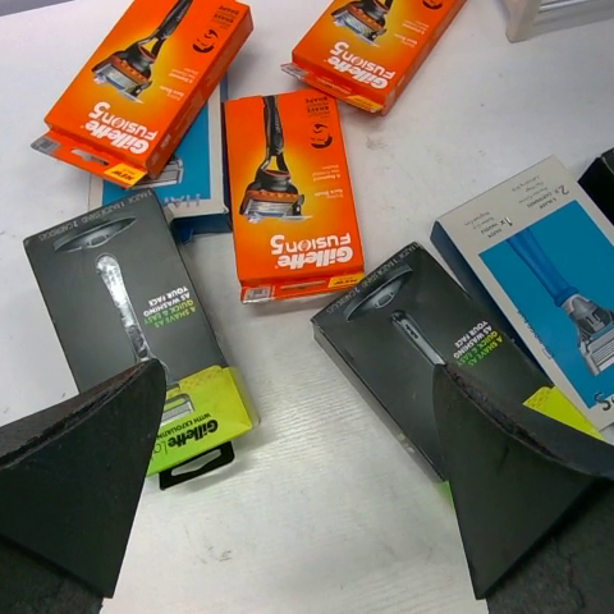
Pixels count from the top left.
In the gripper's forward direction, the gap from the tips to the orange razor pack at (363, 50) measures 38.6 cm.
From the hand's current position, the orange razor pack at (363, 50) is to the right.
